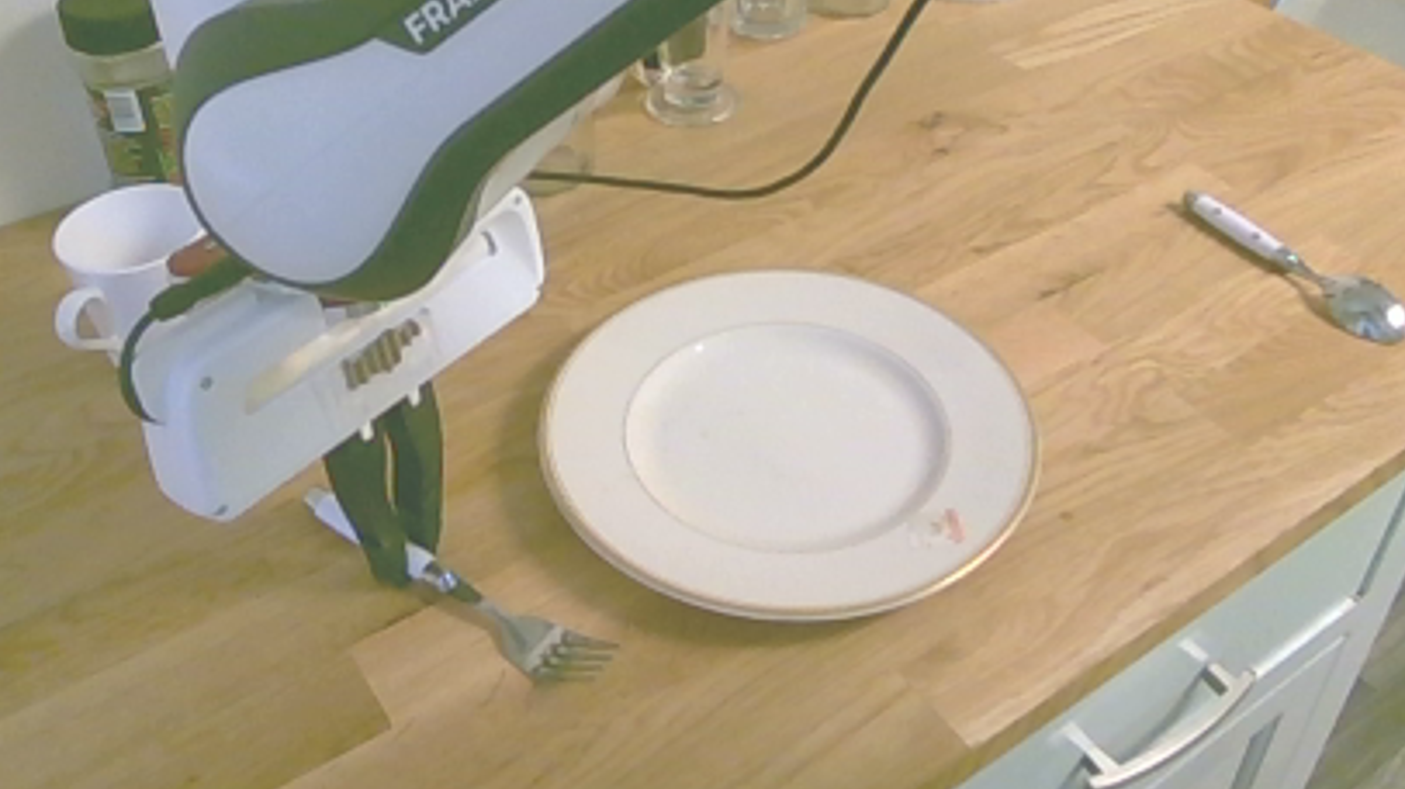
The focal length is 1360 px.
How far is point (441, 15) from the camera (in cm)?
35.2
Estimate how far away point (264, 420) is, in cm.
53.8
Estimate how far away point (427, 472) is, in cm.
63.3
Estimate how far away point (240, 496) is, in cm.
53.9
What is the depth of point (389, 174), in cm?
37.5
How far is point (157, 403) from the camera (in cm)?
51.3
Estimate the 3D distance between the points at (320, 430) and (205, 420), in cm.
5.8
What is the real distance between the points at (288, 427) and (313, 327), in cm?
4.2
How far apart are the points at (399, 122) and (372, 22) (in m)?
0.028
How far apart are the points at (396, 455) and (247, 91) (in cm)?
28.8
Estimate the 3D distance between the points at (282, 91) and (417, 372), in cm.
24.7
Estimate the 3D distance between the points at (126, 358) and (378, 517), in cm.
15.7
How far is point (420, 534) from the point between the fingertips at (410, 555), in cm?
1.3
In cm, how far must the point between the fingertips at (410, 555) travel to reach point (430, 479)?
4.5
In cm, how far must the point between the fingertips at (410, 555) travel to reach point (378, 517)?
4.7
